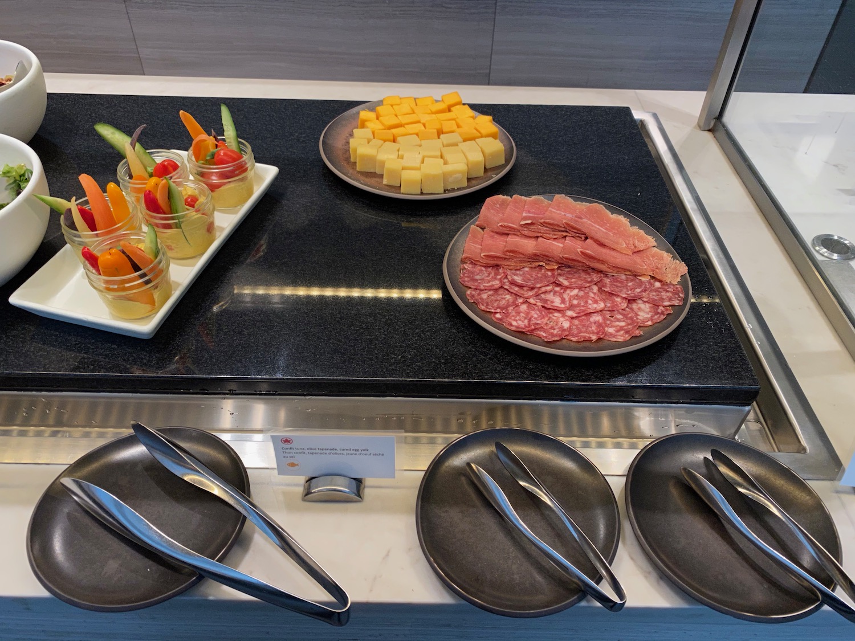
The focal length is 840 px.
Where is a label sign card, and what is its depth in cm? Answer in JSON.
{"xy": [335, 454], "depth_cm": 70.7}
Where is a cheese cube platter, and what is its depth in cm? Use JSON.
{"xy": [416, 148], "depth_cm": 98.6}
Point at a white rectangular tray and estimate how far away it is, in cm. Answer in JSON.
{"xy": [90, 310], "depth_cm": 77.5}
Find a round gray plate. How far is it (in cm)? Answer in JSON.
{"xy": [564, 343], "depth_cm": 76.2}
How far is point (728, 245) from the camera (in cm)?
94.4
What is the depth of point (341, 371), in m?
0.752
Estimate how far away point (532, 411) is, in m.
0.773
